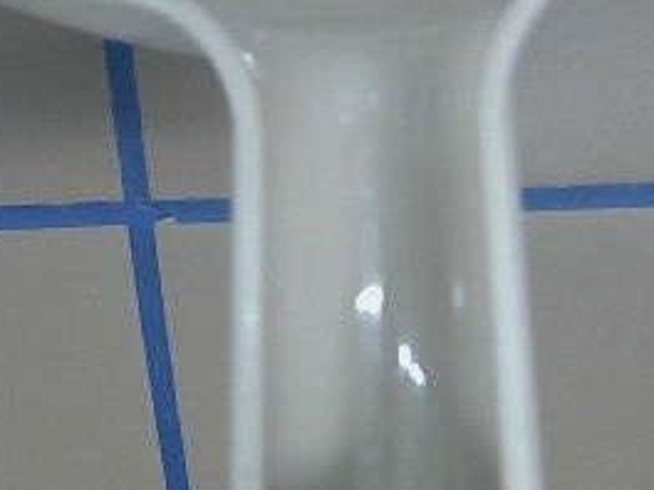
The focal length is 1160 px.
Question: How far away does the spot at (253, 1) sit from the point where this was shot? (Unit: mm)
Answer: 219 millimeters.

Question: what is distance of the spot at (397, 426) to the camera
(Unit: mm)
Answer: 135 millimeters.

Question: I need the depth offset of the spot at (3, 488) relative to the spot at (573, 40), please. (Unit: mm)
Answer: 75 millimeters.

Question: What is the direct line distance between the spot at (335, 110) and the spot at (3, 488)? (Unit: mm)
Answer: 363 millimeters.

